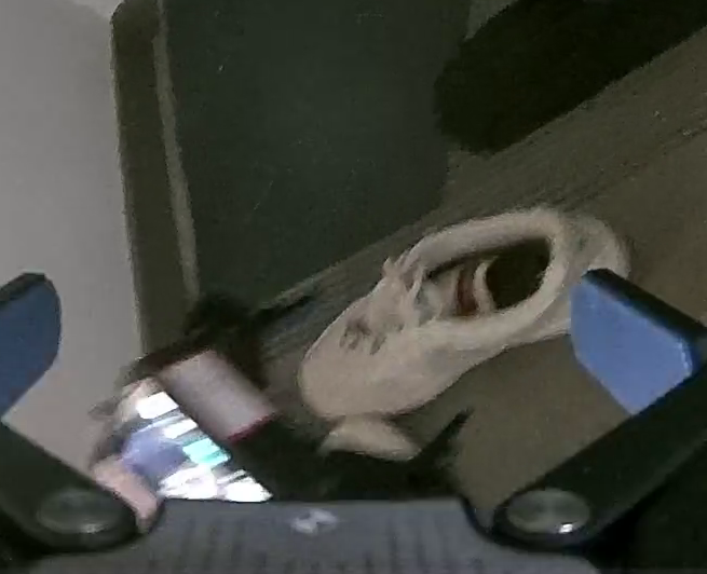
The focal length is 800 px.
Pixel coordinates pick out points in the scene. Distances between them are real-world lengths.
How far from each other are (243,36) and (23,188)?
32.3 cm

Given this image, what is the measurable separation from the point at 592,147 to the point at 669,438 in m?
0.56

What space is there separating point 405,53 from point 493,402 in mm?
341

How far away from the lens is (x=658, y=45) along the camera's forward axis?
22.36 inches

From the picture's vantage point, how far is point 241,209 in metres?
0.82

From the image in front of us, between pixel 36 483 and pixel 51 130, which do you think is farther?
pixel 51 130

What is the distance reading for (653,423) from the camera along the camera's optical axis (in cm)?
7.6

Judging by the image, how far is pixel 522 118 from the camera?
63.3cm

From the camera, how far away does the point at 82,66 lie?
2.903 ft

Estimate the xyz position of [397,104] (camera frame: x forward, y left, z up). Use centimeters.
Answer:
(72.5, -4.1, 16.8)

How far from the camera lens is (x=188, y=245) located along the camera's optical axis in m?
0.86

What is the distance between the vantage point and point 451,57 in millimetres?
695

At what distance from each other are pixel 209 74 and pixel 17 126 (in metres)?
0.25

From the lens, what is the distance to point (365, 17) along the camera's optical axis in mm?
777

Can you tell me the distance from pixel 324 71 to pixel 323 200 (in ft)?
0.47

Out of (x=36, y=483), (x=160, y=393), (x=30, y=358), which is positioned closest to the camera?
(x=36, y=483)

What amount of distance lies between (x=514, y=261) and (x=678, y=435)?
1.588 ft

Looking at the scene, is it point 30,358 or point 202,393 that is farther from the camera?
point 202,393

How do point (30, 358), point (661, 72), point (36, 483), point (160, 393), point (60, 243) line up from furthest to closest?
1. point (60, 243)
2. point (661, 72)
3. point (160, 393)
4. point (30, 358)
5. point (36, 483)

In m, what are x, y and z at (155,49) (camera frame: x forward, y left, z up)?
(0.969, 0.253, 0.299)

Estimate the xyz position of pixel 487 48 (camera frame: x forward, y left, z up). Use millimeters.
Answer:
(662, -117, 203)

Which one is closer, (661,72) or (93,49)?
(661,72)

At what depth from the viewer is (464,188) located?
0.66 metres
